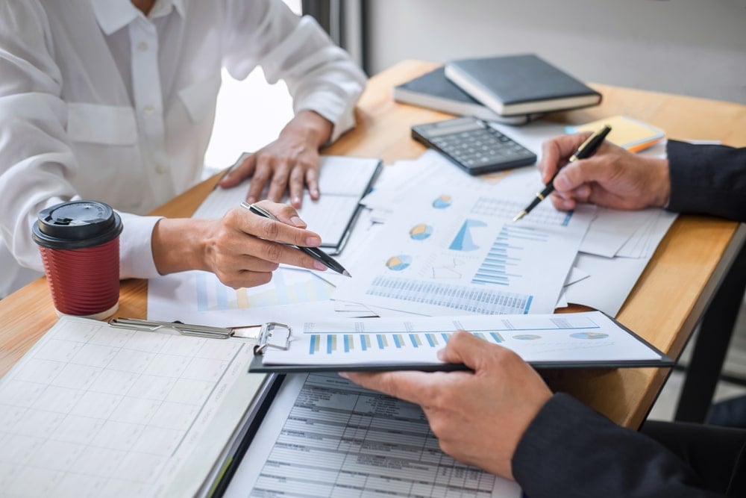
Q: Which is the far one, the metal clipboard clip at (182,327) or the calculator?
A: calculator
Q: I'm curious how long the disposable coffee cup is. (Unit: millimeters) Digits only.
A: 99
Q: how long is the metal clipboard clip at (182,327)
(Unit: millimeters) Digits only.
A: 129
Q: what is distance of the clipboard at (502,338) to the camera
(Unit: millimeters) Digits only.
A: 846
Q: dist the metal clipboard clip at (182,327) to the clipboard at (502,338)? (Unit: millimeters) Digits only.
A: 267
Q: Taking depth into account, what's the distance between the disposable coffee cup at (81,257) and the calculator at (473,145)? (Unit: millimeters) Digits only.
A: 532
